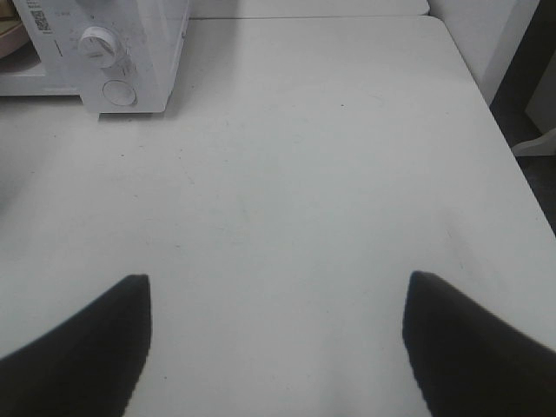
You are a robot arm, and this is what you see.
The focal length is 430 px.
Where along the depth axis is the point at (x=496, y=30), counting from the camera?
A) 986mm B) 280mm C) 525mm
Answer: C) 525mm
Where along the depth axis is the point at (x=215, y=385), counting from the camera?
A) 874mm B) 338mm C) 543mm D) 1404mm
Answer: B) 338mm
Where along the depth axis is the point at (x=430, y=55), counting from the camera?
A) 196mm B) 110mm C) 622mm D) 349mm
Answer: C) 622mm
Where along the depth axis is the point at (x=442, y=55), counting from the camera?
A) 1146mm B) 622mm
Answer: B) 622mm
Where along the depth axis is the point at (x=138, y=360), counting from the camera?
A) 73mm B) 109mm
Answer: B) 109mm
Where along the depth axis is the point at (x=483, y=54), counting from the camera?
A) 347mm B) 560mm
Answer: B) 560mm
